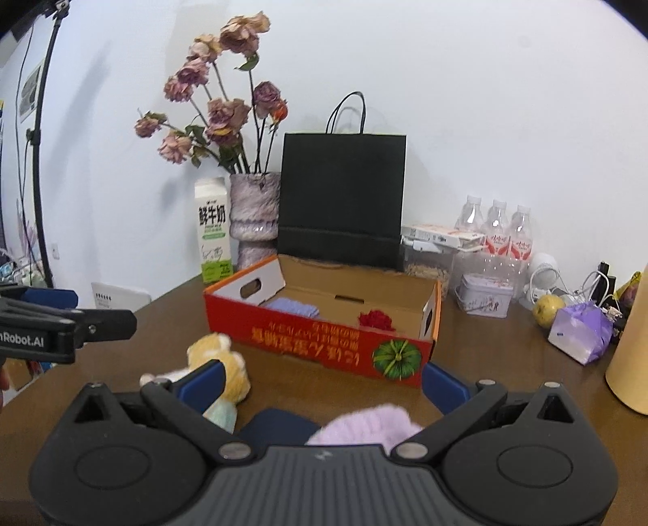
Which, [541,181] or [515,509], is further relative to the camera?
[541,181]

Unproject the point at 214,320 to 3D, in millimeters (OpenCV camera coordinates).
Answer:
(-165, 43, 428)

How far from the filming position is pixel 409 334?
18.47 inches

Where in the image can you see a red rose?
[377,321]

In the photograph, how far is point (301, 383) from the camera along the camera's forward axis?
1.154ft

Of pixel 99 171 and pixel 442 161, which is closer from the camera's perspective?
pixel 442 161

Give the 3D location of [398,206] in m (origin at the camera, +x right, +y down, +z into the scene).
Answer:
(0.136, -0.158, 0.532)

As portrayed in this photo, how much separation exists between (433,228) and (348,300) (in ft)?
0.719

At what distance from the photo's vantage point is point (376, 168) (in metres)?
0.522

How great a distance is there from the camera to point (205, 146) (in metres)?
0.595

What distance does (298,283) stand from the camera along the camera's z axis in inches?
24.23

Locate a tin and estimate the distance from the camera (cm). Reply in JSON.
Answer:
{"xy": [484, 300], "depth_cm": 52.8}

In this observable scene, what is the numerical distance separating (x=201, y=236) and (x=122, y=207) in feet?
1.770

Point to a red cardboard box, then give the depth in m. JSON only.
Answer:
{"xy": [324, 344], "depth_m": 0.368}

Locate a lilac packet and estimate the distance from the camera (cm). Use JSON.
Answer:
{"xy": [581, 332], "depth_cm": 36.7}

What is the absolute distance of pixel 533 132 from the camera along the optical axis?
1.600ft

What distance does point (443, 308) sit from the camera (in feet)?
1.844

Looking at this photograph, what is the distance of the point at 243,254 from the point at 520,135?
27.43 inches

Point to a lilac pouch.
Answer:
(294,308)

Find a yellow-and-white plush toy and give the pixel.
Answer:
(221, 356)

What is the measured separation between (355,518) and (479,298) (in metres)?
0.574

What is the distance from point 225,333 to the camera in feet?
1.410

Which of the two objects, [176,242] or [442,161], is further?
[176,242]
